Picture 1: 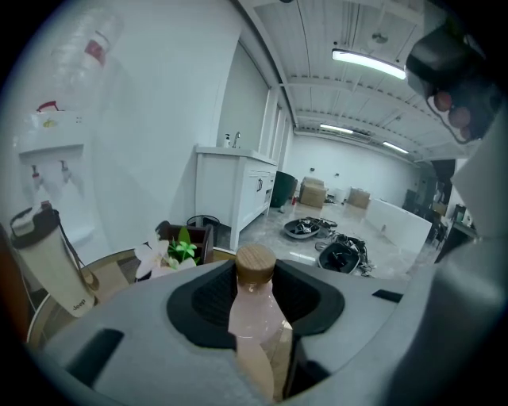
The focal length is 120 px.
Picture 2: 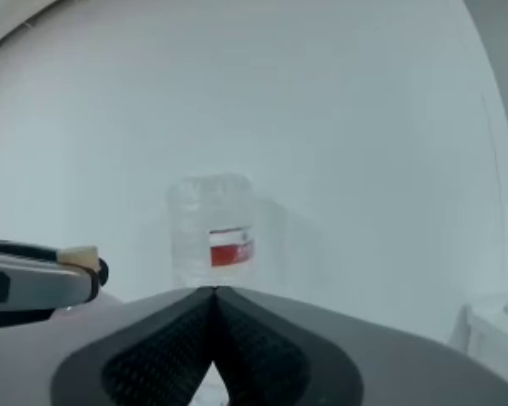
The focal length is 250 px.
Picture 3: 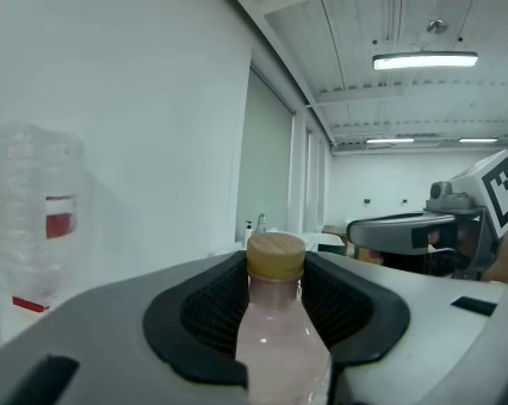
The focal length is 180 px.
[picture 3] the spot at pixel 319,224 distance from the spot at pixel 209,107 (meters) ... 3.73
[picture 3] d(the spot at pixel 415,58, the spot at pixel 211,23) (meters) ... 1.89
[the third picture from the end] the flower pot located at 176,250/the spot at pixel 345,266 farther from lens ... spot at pixel 345,266
